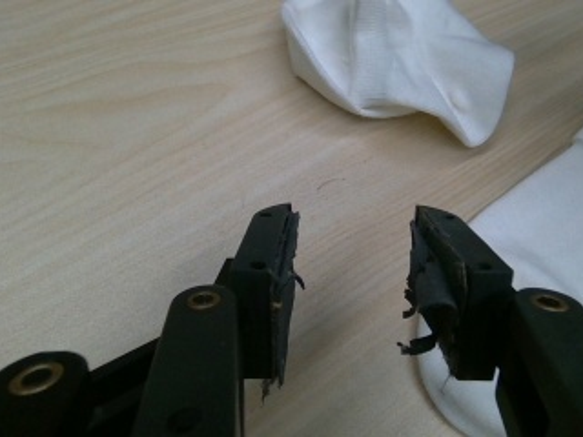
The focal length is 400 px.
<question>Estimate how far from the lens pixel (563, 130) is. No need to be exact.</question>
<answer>Close to 18 centimeters.</answer>
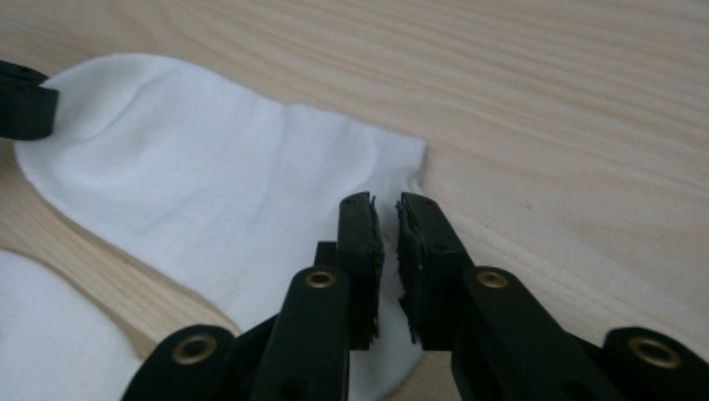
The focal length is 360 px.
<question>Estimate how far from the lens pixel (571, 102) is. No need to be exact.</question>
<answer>Close to 14 centimeters.</answer>
